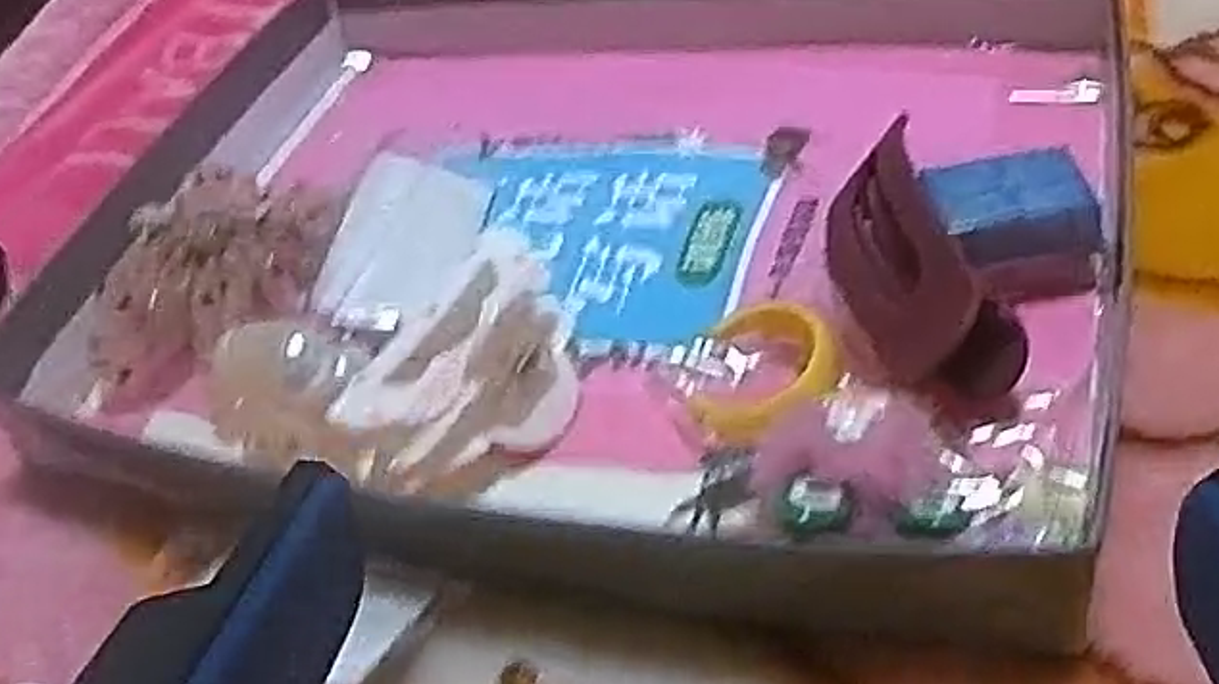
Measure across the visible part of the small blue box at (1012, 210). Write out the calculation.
Real size ≈ 3.6 cm
Opposite edges: (1004, 156), (1027, 296)
Size in the image = √((1027 − 1004)² + (296 − 156)²) = 142 px
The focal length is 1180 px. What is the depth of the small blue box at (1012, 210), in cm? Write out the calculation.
Distance = focal length × real size / size in the image = 1180 × 3.6 / 142 = 29.9 cm
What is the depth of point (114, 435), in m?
0.254
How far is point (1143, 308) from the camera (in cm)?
29.1
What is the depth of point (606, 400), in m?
0.292
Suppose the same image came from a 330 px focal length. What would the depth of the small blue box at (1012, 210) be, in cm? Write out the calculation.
Distance = focal length × real size / size in the image = 330 × 3.6 / 142 = 8.4 cm
